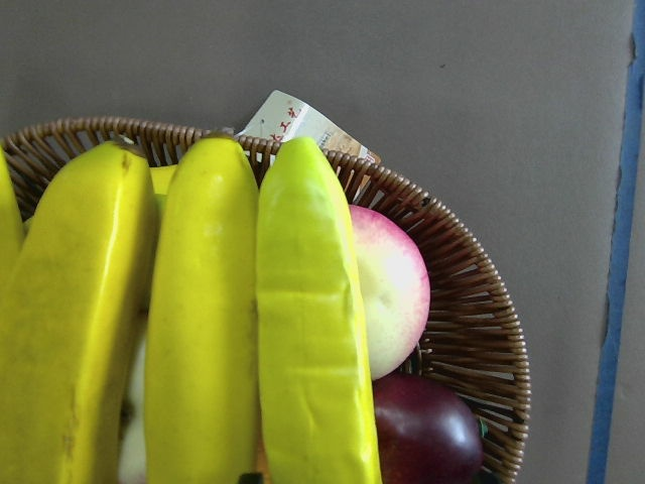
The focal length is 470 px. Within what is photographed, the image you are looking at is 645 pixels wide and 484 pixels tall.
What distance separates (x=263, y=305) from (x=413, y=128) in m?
0.159

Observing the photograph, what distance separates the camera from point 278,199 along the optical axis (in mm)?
152

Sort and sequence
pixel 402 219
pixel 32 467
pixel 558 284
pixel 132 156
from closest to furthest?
pixel 32 467, pixel 132 156, pixel 402 219, pixel 558 284

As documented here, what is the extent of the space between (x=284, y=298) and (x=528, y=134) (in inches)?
7.53

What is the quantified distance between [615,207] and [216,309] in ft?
0.759

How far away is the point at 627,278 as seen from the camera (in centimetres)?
26.1

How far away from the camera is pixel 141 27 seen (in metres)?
0.266

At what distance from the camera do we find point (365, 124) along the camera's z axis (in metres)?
0.264

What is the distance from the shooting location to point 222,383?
14.8 cm

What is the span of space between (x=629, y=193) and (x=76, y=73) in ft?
1.053

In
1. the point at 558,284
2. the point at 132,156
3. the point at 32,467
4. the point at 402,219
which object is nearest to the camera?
the point at 32,467

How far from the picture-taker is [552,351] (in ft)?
0.852

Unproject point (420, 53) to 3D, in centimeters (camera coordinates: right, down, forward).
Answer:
(5.5, -10.6, 26.4)

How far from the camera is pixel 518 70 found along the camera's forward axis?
264 mm

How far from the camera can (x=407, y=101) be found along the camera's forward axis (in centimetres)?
26.4

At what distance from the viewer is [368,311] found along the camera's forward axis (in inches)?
7.00

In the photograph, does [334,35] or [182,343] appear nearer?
[182,343]

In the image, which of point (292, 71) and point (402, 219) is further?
point (292, 71)

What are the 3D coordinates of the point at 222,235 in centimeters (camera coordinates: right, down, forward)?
(-3.4, -0.2, 15.8)

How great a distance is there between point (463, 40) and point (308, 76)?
0.090 m

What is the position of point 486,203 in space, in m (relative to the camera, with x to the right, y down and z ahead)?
(0.091, -0.021, 0.262)

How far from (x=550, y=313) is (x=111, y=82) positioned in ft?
0.920

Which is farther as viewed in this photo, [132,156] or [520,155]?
[520,155]
